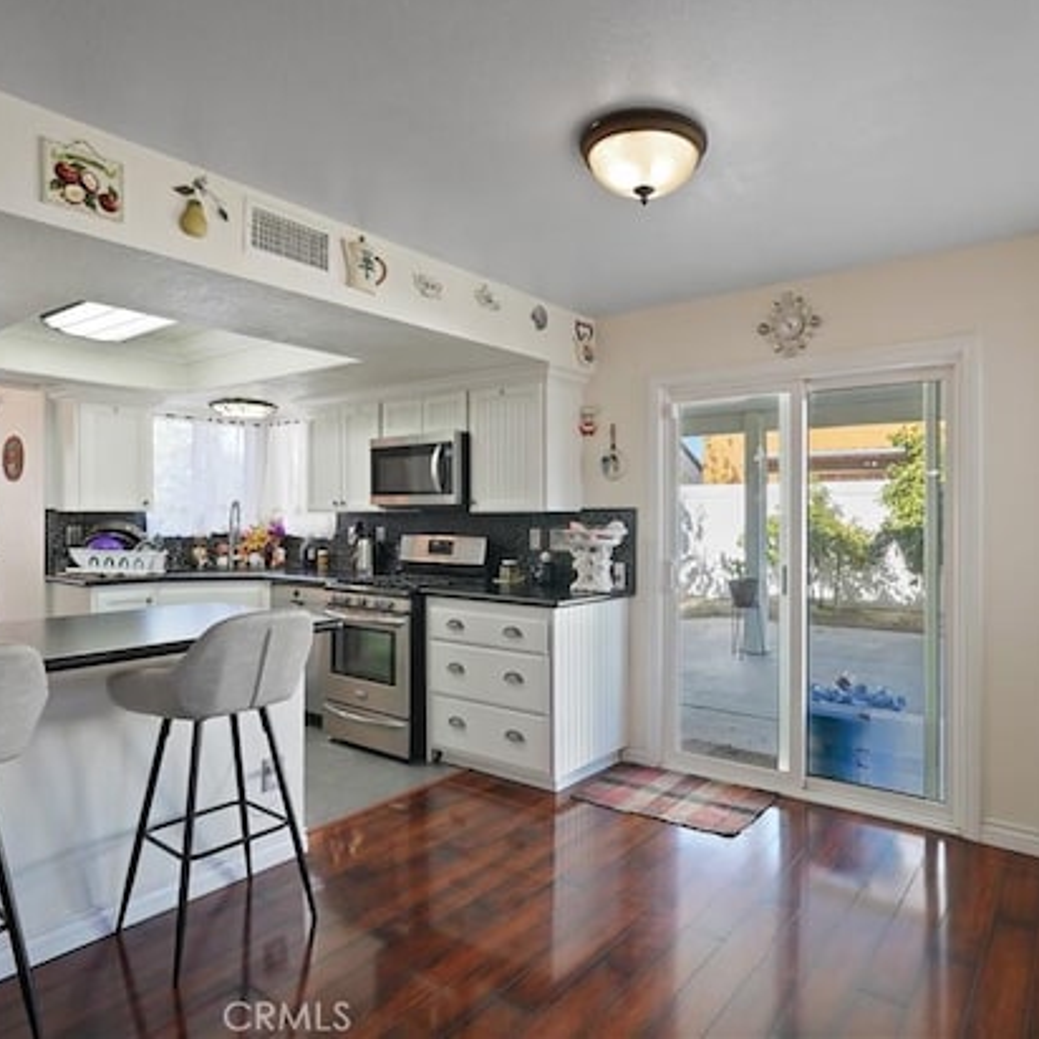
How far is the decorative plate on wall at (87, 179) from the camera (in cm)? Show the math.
Edges: (39, 180), (125, 180)
True span ~ 23.3 cm
Apparent span = 125 - 39 = 86 px
Focal length ~ 740 px
Distance = focal length * true span / apparent span = 740 * 23.3 / 86 = 200.5 cm
